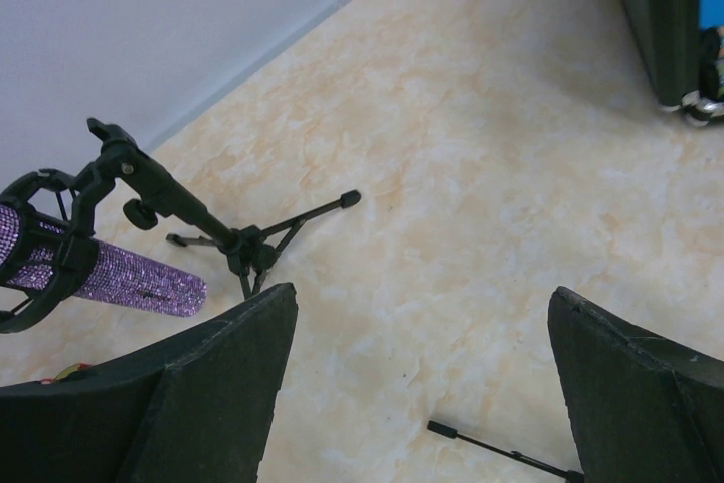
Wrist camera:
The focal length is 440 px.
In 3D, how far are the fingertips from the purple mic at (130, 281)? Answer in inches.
Roughly 9.6 in.

